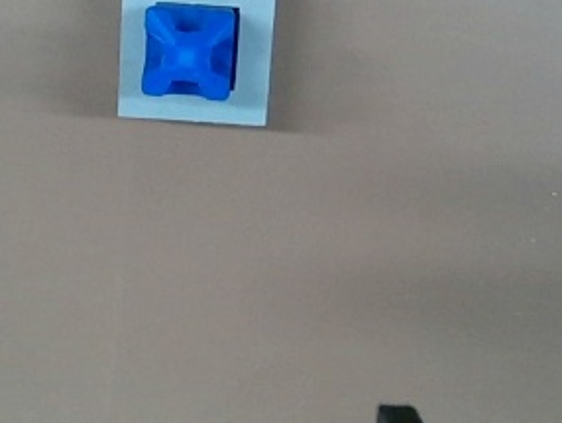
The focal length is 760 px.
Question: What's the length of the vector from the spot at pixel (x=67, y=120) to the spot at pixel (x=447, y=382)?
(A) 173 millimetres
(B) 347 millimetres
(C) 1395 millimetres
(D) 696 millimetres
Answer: B

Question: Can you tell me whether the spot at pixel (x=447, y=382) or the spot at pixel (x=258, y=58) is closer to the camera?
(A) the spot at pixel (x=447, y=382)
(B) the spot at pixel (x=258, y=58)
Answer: B

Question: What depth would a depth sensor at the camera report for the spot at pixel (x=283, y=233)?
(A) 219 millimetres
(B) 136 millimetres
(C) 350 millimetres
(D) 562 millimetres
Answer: D

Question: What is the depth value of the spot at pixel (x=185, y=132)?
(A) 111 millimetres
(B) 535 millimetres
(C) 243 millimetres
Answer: B

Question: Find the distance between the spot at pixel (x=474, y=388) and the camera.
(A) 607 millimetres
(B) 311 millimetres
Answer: A

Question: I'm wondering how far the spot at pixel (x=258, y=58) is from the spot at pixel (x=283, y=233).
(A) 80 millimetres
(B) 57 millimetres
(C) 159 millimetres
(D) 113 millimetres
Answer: C

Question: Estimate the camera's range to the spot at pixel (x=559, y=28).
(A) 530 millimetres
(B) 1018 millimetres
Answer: A

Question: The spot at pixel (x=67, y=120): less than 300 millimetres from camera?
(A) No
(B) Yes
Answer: A

